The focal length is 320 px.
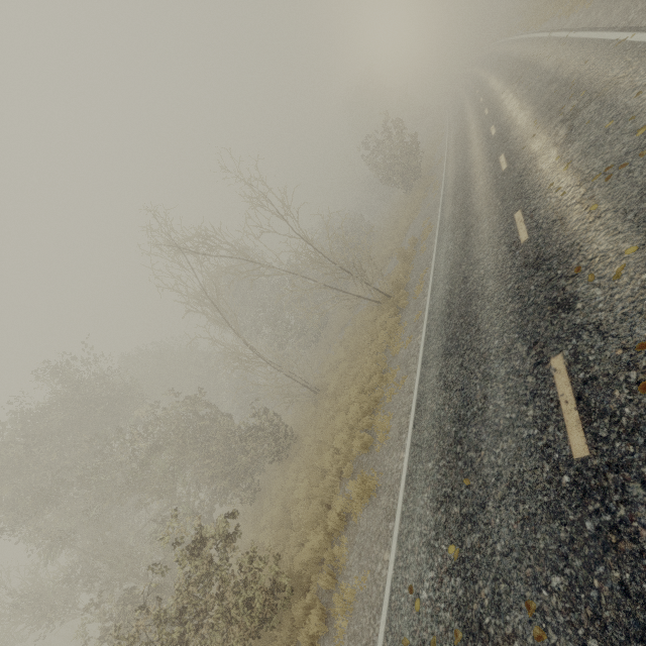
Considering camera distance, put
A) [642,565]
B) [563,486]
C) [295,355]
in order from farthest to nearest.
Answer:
[295,355] > [563,486] > [642,565]

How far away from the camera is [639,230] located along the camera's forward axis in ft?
14.6

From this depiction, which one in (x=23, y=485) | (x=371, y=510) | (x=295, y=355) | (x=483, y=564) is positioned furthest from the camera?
(x=295, y=355)

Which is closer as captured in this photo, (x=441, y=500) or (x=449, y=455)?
(x=441, y=500)

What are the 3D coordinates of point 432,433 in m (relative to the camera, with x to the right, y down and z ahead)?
(2.16, 2.18, 6.37)

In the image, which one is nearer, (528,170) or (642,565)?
(642,565)

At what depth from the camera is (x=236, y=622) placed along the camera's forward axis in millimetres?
7344

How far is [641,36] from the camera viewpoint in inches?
292

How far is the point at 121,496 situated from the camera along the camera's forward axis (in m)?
15.7

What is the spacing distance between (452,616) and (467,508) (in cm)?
123

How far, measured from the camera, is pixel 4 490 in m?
13.4

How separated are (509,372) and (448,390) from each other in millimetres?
1582

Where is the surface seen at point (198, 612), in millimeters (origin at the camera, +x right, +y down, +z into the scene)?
(-2800, 6495, 7254)

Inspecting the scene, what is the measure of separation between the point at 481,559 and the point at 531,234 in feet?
20.1

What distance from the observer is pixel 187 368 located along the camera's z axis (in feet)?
108

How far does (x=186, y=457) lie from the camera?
16.2 m

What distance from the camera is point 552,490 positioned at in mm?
3602

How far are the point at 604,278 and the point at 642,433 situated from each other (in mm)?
2372

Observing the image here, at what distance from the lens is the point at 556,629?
291 cm

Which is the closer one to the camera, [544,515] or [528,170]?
[544,515]

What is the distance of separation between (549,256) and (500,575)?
16.8 feet
